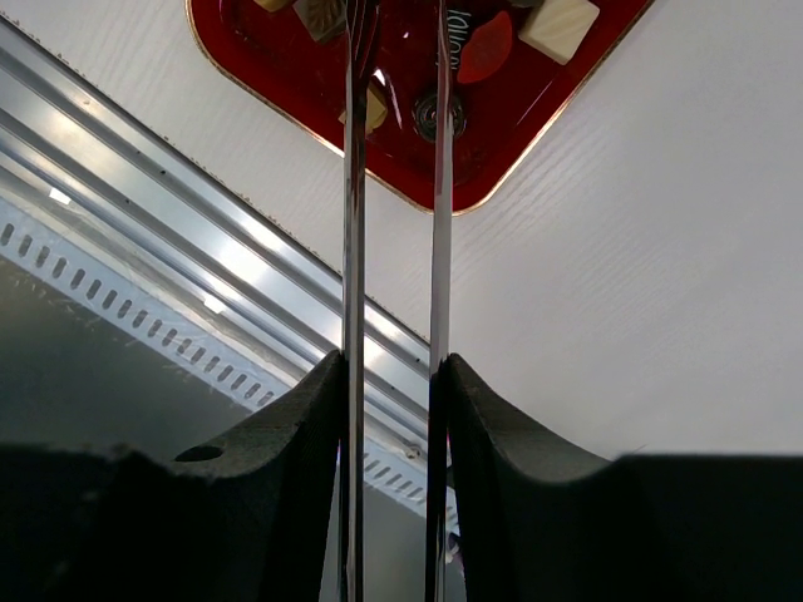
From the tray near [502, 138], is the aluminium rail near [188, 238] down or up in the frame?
down

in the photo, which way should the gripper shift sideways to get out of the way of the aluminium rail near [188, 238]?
right

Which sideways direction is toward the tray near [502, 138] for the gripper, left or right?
right

